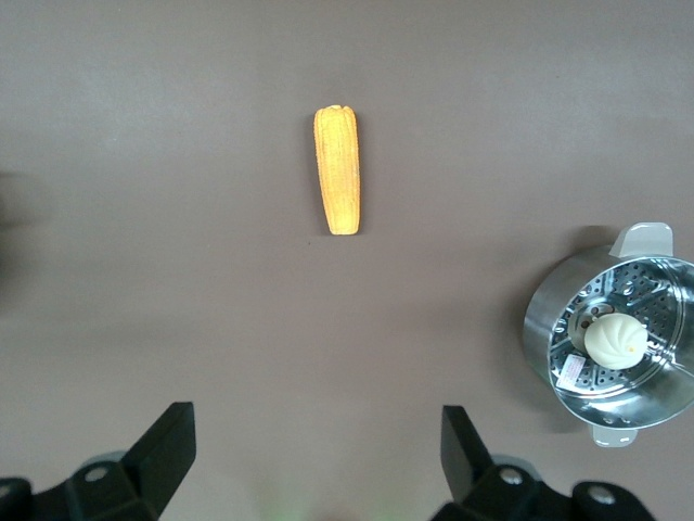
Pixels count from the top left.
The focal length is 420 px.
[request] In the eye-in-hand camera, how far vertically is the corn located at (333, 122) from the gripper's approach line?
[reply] Up: 18.3 centimetres.
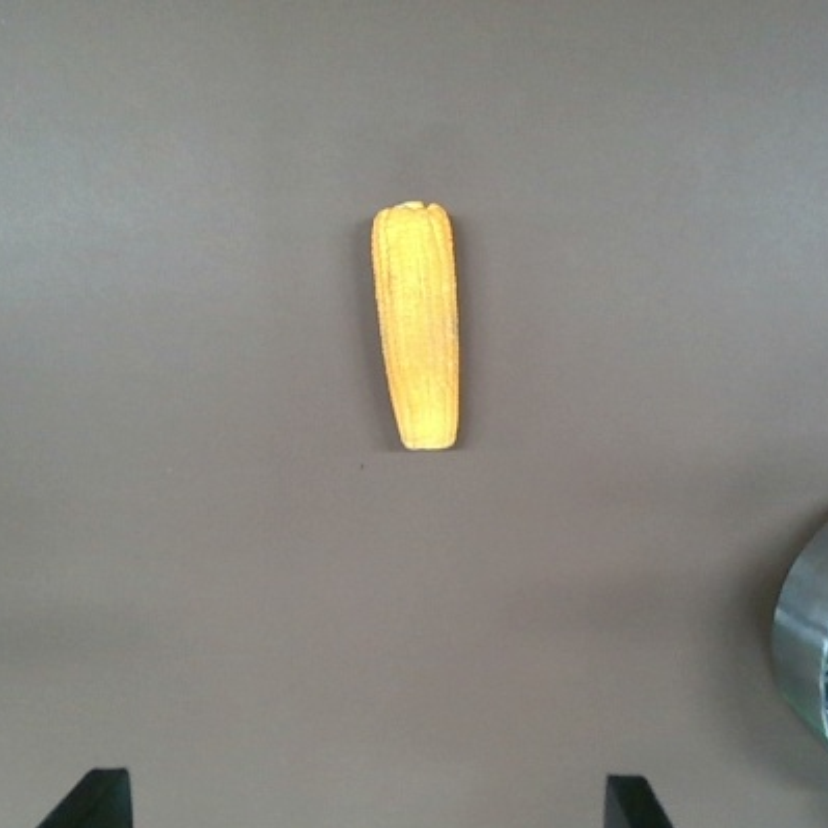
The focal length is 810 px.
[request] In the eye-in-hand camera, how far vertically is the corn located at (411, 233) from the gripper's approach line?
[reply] Up: 18.3 centimetres.
